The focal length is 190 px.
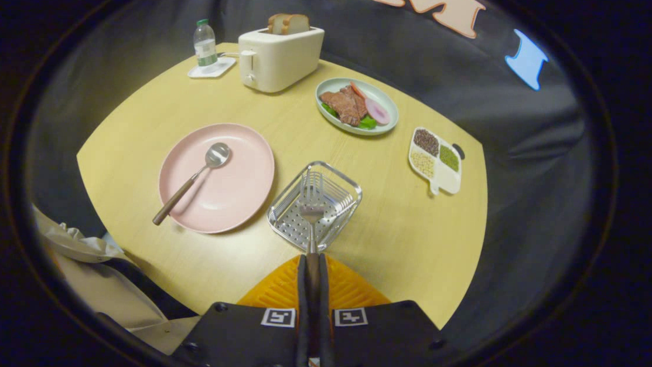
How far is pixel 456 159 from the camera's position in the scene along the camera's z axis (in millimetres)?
385

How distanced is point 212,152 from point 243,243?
0.608ft

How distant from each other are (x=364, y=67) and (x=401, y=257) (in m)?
0.69

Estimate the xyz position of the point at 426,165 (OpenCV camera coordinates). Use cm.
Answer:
(20.8, -4.3, 35.9)

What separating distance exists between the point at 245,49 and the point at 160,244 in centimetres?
46.2

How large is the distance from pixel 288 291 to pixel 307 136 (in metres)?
0.32

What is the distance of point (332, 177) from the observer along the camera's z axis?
1.083 ft

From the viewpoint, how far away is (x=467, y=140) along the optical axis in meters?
0.47

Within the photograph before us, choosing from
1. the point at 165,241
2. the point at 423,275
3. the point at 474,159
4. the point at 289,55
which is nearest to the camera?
the point at 165,241

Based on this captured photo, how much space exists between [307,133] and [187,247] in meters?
0.33

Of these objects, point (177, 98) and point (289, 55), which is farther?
point (177, 98)

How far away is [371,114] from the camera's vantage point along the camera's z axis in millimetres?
381

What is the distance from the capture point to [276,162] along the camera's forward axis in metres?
0.33

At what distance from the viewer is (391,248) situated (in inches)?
11.65

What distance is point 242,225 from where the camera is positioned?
271 mm

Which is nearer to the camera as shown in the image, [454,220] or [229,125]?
[229,125]

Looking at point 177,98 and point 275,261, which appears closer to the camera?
point 275,261

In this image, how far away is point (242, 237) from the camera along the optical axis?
0.865ft

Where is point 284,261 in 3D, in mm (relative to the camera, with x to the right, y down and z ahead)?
(-61, 134, 261)

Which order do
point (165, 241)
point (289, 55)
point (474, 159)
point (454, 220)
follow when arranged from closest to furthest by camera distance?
point (165, 241) < point (289, 55) < point (454, 220) < point (474, 159)

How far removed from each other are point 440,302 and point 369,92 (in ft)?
1.93

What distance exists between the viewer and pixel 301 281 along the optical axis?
9.8cm

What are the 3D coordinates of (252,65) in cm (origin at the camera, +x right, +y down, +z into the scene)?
(-15.2, -28.8, 31.1)
